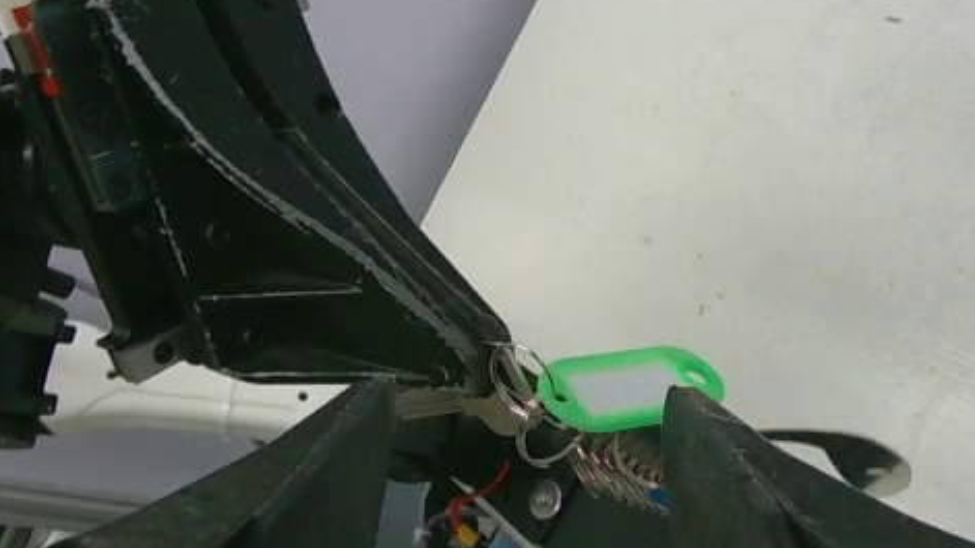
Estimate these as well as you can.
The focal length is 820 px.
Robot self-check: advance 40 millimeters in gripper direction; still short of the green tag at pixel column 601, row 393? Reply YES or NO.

NO

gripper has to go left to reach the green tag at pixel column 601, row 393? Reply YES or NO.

NO

